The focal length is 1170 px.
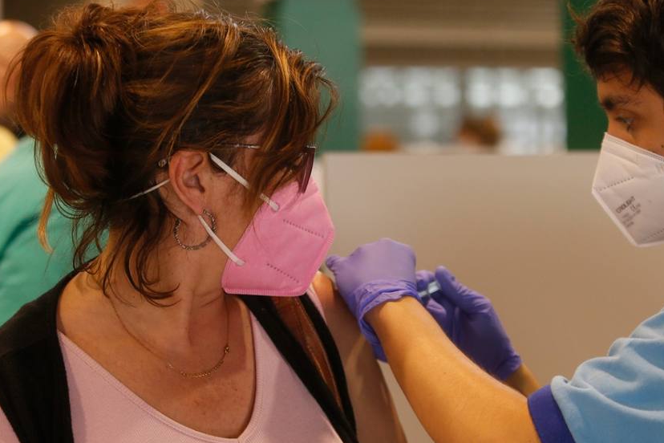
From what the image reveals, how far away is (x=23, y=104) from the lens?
1.47 metres

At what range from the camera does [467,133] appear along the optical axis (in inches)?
274

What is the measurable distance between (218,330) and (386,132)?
5411 mm

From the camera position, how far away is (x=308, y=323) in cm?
162

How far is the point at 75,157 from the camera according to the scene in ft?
4.62

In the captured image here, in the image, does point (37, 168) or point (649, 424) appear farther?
point (37, 168)

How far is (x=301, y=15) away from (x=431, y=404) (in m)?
2.57

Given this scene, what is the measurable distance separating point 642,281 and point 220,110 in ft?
3.39

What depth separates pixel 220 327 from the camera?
158cm

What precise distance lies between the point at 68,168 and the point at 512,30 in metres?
6.10

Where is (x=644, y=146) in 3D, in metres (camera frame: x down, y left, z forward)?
(-0.10, -0.41, 1.53)

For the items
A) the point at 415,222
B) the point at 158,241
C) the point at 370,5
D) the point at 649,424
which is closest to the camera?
the point at 649,424

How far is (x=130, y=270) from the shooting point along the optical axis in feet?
4.86

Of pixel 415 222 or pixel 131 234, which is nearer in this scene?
pixel 131 234

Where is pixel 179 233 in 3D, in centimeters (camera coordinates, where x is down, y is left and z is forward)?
(2, 20, 149)

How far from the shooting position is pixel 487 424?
1.35m

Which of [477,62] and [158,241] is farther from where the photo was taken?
[477,62]

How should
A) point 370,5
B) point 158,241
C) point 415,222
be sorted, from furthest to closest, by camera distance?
point 370,5 → point 415,222 → point 158,241

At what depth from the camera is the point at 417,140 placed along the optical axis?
6.96 m

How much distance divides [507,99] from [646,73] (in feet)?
18.9

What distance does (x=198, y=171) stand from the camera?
1.45 meters

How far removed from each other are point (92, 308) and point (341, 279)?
1.21 ft

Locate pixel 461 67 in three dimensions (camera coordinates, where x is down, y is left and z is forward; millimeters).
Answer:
(-936, -790, 7182)
